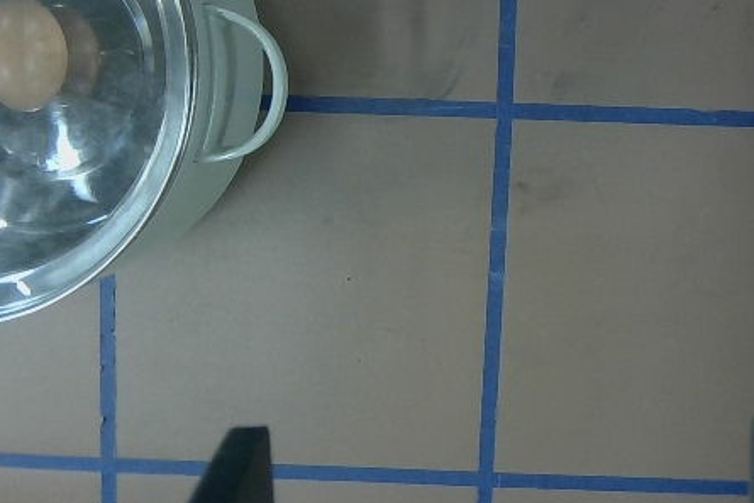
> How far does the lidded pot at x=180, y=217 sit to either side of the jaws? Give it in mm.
Around 146 millimetres left.
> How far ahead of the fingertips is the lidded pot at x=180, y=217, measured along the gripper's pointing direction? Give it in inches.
I'd say 9.2 inches.
